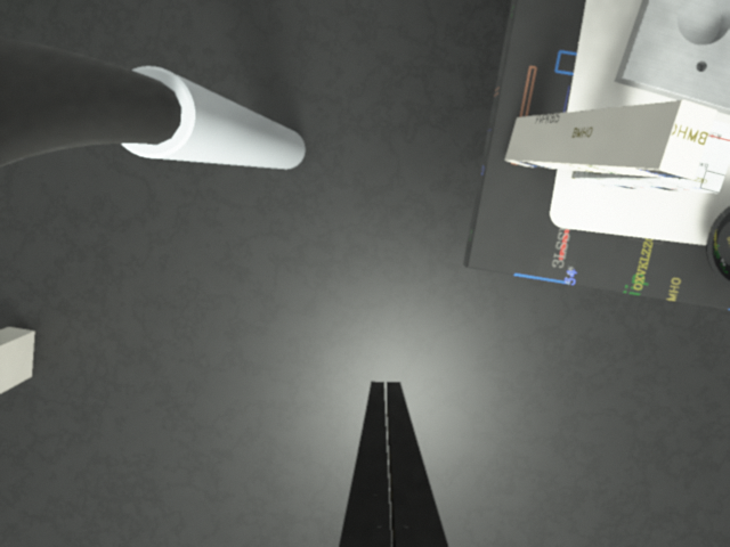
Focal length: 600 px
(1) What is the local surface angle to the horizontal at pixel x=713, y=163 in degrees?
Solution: 0 degrees
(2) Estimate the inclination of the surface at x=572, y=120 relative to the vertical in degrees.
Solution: 12 degrees
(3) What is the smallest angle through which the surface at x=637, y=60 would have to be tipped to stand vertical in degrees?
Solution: 90 degrees
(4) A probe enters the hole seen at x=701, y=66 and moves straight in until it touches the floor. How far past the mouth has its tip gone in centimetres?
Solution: 1.2 cm
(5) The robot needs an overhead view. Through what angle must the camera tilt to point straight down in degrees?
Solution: 9 degrees
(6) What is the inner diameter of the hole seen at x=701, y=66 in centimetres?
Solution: 1.0 cm
